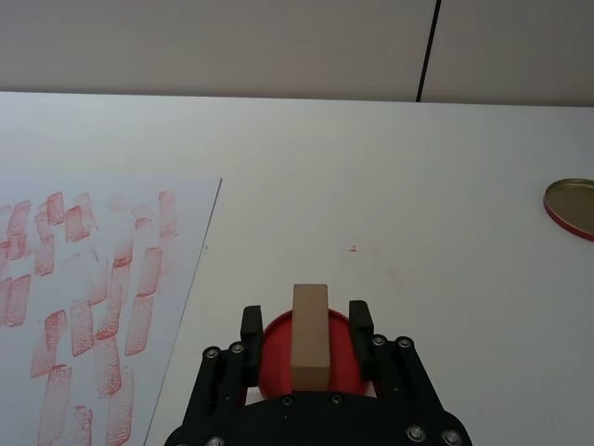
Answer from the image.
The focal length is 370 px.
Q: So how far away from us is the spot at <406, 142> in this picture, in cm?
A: 34.6 centimeters, roughly.
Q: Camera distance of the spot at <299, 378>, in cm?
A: Around 15.6 centimeters.
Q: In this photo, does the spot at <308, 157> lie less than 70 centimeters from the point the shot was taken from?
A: yes
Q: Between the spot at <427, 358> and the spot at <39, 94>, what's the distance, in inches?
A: 19.6 inches
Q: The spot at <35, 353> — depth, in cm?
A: Maybe 21.6 centimeters.
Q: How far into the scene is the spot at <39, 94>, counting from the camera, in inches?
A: Somewhere near 17.0 inches.
